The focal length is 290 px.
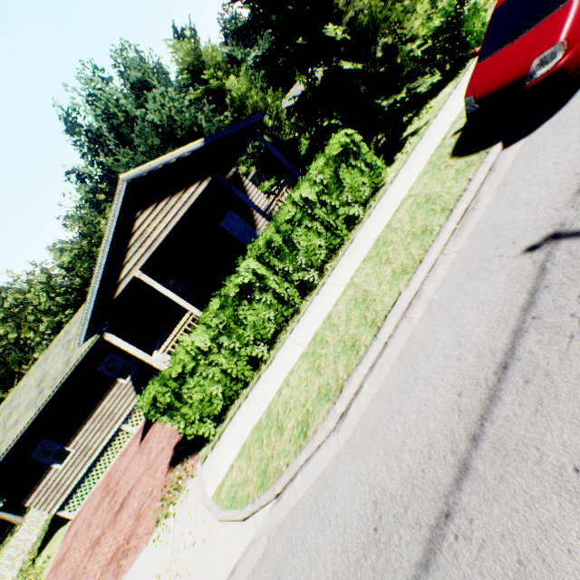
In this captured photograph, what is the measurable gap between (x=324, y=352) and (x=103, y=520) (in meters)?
11.7

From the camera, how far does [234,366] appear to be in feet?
25.4

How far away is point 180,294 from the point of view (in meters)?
25.6

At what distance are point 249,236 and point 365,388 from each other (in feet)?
46.6

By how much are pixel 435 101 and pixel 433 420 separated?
1119 cm

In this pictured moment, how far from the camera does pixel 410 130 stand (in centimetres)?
1040

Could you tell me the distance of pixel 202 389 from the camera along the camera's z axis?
7523mm

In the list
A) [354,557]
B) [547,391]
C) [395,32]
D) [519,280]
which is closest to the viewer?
[547,391]

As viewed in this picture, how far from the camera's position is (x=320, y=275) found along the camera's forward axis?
866 centimetres

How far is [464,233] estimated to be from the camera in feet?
16.3

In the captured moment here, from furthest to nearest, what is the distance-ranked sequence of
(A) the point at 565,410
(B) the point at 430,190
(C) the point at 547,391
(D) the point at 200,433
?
(D) the point at 200,433, (B) the point at 430,190, (C) the point at 547,391, (A) the point at 565,410

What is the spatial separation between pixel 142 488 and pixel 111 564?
1.92 metres

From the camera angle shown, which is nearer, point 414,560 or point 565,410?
point 565,410

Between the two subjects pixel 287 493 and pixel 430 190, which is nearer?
pixel 287 493

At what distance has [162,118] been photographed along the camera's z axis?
41.1 m

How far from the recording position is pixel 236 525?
491 cm

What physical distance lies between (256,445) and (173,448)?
5566 mm

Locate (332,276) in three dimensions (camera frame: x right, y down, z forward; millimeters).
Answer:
(1140, -356, 7848)

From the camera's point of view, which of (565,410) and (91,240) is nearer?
(565,410)

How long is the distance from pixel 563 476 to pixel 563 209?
321 cm

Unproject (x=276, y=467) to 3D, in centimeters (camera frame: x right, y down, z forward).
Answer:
(-22, 300, 490)

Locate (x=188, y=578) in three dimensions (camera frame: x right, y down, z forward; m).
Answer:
(-1.77, 5.00, 5.03)

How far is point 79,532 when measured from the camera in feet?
41.1
